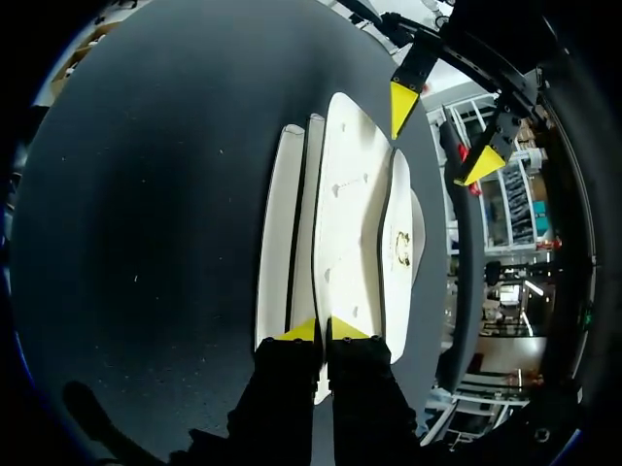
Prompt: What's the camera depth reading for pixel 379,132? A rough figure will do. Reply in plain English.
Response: Pixel 379,132 sits about 6 in away.

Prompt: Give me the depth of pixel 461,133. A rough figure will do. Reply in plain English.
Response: The depth is 93 in.

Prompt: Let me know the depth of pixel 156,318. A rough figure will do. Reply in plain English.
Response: Roughly 3 in from the viewpoint.

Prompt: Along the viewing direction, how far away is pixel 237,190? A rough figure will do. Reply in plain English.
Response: Looks like 5 in.

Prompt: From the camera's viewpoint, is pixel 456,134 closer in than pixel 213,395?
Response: nope

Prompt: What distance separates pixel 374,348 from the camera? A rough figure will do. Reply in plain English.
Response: It's 3 in away.

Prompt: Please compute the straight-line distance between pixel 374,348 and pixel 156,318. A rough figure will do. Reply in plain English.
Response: 5 in or so.

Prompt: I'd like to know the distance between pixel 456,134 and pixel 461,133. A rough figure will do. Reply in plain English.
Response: It's about 89 in.

